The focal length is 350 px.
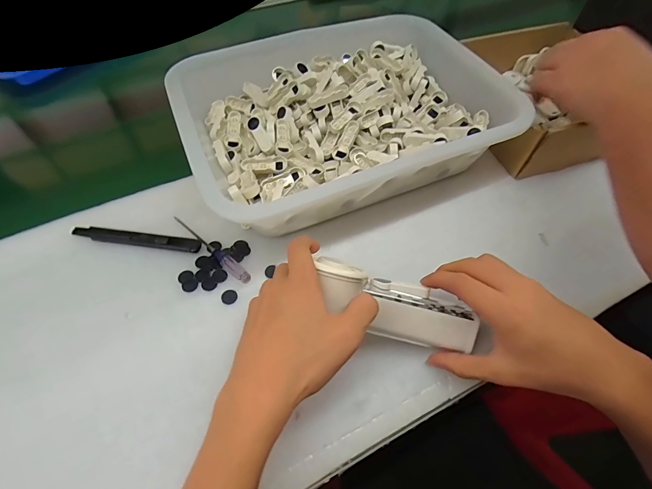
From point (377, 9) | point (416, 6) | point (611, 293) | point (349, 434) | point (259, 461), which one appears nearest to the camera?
point (259, 461)

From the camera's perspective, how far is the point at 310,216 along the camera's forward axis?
1.171ft

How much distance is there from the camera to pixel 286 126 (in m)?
0.41

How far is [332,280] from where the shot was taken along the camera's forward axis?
26.6 cm

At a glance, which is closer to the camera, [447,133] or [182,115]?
[182,115]

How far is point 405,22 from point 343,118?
0.585 ft

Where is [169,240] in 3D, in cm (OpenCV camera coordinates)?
(-16.2, -0.4, 35.9)

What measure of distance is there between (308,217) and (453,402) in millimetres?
213

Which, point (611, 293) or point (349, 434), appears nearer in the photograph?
point (349, 434)

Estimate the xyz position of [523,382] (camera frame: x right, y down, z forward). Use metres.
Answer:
(0.139, 0.097, 0.243)

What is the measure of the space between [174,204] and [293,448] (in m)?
0.28

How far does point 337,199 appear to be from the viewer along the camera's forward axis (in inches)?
13.82

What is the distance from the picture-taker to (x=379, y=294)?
28.5cm

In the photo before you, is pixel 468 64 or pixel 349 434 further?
pixel 468 64

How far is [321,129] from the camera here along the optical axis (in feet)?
1.38

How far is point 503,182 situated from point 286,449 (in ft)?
1.26

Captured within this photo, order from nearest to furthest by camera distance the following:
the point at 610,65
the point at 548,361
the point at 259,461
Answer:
1. the point at 259,461
2. the point at 548,361
3. the point at 610,65

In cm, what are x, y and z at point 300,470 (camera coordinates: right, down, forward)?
(-1.8, 16.5, 25.3)

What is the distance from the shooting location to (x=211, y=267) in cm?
35.0

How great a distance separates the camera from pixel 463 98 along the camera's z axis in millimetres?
428

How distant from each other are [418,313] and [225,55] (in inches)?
16.02

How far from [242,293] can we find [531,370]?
246mm

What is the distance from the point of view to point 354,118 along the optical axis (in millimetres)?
409
